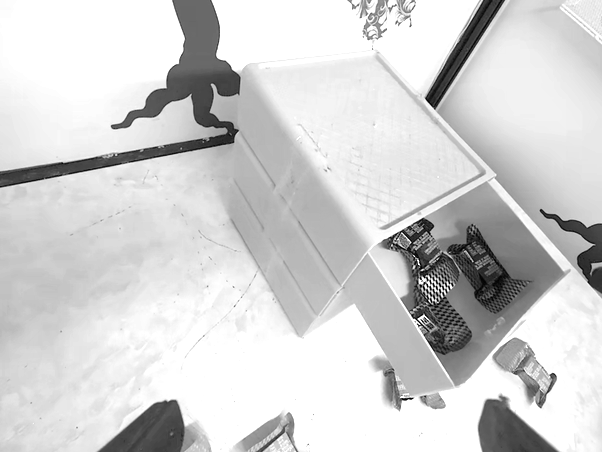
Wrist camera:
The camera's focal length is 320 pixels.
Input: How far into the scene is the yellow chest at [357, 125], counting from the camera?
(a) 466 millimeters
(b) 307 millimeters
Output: b
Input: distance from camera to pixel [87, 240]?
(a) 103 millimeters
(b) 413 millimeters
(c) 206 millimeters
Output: b
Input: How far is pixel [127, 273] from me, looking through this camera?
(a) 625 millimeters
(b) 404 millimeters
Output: b
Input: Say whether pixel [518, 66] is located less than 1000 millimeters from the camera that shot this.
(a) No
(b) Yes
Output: b
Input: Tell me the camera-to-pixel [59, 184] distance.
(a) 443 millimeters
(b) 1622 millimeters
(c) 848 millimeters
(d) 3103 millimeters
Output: a
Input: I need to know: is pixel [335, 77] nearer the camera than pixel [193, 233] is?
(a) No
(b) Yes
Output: b
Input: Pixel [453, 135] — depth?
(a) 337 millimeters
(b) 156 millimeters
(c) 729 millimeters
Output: a
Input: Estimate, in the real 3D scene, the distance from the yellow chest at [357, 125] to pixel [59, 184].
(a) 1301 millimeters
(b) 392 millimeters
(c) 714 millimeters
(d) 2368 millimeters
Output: b
